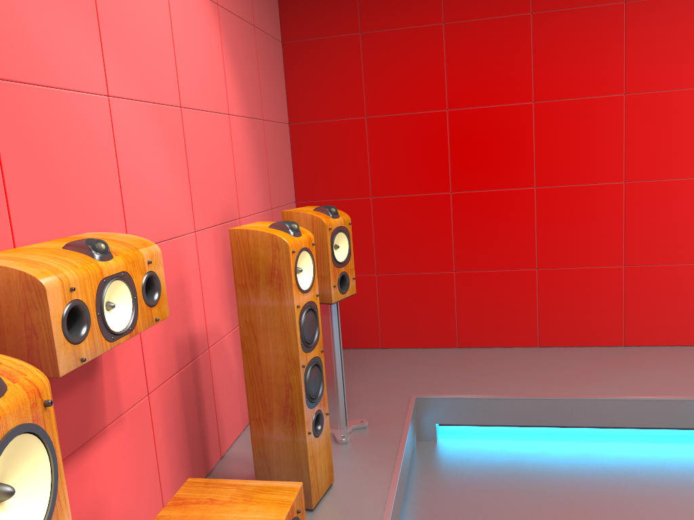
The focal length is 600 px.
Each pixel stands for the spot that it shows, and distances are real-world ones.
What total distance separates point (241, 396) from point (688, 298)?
265 centimetres

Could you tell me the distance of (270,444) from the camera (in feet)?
7.17

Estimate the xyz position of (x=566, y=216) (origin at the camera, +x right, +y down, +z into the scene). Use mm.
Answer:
(1316, -262, 3607)

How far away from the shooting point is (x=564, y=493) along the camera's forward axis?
2609mm

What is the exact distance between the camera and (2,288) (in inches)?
50.3

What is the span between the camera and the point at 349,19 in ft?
12.0

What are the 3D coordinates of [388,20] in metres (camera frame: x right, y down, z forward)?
(0.25, -1.44, 3.61)

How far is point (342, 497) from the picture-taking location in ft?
7.41

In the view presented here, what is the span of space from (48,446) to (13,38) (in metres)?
1.16

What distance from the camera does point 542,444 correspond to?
3.06 meters

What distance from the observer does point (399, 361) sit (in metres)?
3.70

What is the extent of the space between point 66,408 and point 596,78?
318 centimetres

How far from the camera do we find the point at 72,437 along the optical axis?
1.67 metres

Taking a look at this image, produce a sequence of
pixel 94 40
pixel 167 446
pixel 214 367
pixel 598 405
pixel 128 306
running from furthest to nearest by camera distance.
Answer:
pixel 598 405 → pixel 214 367 → pixel 167 446 → pixel 94 40 → pixel 128 306

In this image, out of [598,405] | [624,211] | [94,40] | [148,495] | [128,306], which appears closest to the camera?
[128,306]

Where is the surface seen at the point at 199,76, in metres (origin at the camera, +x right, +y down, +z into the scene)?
(-0.63, -0.78, 2.56)

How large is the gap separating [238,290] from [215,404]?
73cm

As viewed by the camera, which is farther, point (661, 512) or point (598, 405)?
point (598, 405)

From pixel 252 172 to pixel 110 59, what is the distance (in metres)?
1.27

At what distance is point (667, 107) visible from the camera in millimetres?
3398

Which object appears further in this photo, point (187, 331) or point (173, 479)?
point (187, 331)

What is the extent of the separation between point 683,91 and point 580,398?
1829 mm
